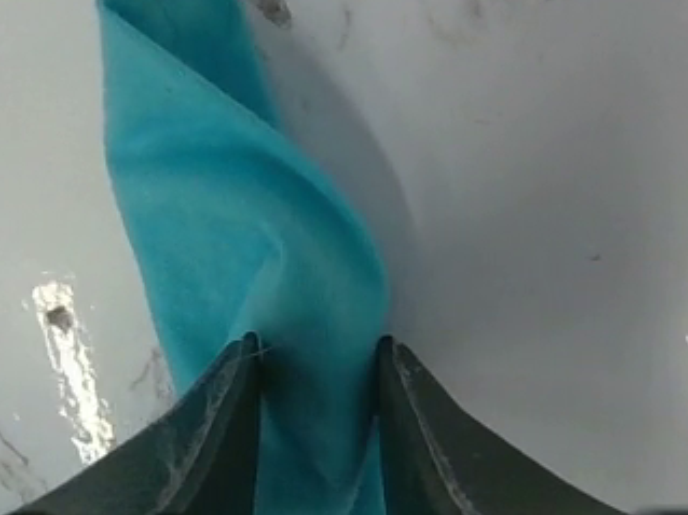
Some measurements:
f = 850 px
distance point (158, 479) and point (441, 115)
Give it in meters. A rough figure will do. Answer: 0.08 meters.
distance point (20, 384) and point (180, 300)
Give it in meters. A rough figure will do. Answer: 0.05 meters.
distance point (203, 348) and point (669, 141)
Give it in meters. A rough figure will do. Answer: 0.09 meters.
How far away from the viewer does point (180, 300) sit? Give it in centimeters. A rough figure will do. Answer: 16 centimeters.
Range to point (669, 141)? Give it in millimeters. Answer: 134 millimeters.
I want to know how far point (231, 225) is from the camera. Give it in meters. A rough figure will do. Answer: 0.15 meters.
